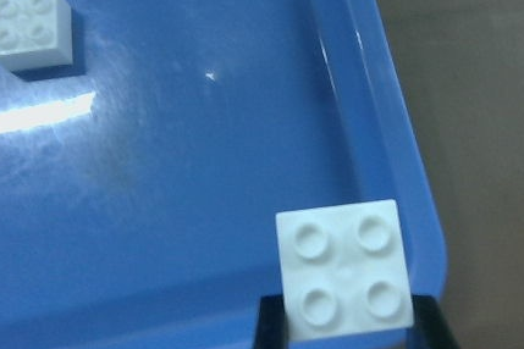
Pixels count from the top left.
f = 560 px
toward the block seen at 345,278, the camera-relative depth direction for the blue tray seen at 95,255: closer
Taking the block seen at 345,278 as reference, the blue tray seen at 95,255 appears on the left side in the photo.
